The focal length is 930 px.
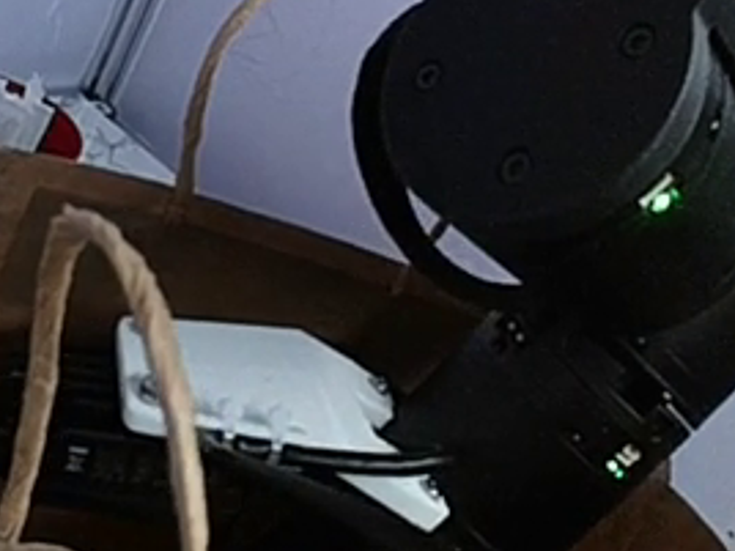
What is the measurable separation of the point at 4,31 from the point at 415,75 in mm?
775

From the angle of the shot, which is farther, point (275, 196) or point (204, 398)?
point (275, 196)

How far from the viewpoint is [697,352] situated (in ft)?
0.64

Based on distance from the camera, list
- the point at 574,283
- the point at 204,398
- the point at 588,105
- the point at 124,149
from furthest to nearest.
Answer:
the point at 124,149 → the point at 204,398 → the point at 574,283 → the point at 588,105

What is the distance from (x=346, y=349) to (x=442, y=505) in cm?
6.9

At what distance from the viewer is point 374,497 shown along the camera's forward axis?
195 mm

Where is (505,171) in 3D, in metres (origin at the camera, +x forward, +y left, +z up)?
(0.142, -0.022, 0.016)

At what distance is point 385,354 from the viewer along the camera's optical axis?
10.44 inches

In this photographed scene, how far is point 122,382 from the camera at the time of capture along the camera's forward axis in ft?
0.58

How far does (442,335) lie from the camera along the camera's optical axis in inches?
10.50

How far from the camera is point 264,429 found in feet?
0.61

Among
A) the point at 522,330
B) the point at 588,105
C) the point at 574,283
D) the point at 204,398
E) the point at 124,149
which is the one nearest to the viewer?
the point at 588,105

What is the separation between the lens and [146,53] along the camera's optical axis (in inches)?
38.28

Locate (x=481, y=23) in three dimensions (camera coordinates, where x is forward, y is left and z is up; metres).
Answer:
(0.155, -0.020, 0.043)

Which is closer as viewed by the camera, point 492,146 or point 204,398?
point 492,146

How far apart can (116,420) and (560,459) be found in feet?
0.32

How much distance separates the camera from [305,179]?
0.92 m

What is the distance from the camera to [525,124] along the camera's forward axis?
14.3cm

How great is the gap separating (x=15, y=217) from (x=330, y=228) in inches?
28.20

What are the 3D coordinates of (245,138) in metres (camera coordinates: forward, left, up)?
(0.939, 0.125, 0.141)

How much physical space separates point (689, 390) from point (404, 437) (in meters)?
0.07

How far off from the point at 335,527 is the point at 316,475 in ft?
0.06

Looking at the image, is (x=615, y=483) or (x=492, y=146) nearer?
(x=492, y=146)
